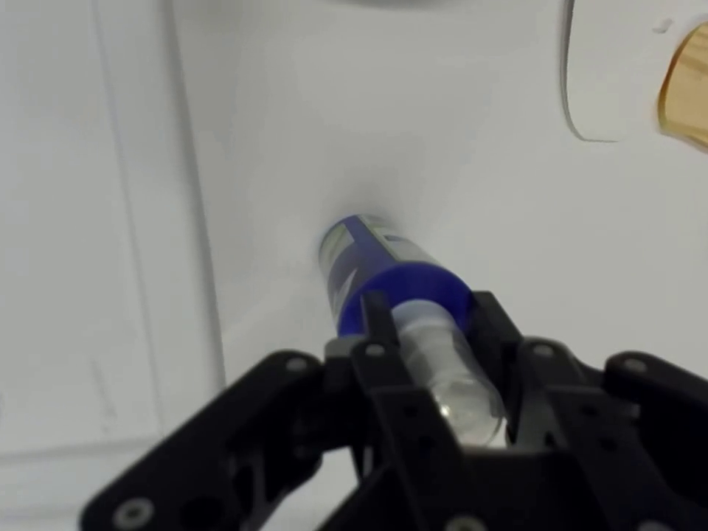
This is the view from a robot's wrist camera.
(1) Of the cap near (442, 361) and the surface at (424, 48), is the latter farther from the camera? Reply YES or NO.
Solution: YES
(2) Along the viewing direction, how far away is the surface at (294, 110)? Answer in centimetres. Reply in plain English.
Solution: Seen from the camera, the surface at (294, 110) lies at a depth of 30.5 centimetres.
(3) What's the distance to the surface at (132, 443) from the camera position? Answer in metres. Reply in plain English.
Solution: From where the picture was taken, the surface at (132, 443) is about 0.214 metres away.
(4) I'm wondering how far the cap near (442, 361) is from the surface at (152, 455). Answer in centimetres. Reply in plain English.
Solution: distance from the surface at (152, 455) to the cap near (442, 361) is roughly 8.4 centimetres
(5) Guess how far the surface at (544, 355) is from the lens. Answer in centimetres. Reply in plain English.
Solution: The z-distance from the camera to the surface at (544, 355) is 12.7 centimetres.
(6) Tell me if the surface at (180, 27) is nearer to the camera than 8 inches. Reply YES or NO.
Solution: NO
